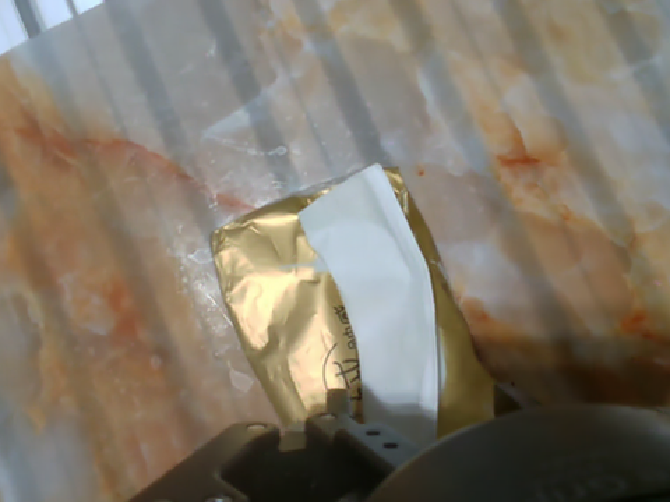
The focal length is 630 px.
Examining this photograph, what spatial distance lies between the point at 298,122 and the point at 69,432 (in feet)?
0.63

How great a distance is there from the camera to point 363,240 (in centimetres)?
24.4

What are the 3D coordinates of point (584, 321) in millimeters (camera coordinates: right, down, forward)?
(118, 33, 304)

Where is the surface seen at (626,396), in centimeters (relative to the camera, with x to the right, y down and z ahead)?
(13.6, 6.8, 30.0)

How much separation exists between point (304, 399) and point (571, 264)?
147mm

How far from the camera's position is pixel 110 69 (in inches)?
12.83

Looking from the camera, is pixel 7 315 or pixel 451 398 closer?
pixel 451 398

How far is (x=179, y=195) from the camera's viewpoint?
1.044ft

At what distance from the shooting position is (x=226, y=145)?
32.0 cm

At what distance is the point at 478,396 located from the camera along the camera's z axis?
25.2 centimetres

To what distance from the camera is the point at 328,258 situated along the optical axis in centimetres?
25.1

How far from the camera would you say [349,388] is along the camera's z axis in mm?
247

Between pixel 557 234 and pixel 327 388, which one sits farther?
pixel 557 234

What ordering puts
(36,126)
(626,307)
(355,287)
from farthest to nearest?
(36,126) → (626,307) → (355,287)

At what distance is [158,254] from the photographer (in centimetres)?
31.6

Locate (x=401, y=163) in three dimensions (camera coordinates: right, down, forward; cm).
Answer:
(3.3, -4.3, 31.4)

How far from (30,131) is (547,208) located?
0.27 m

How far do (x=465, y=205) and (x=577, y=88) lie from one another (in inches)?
3.10

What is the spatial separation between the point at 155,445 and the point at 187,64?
0.19 metres

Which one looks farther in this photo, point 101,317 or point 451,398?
point 101,317

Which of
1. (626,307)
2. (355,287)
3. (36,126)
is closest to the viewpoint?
(355,287)

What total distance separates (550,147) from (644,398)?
0.13 metres

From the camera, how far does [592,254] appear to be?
1.004ft
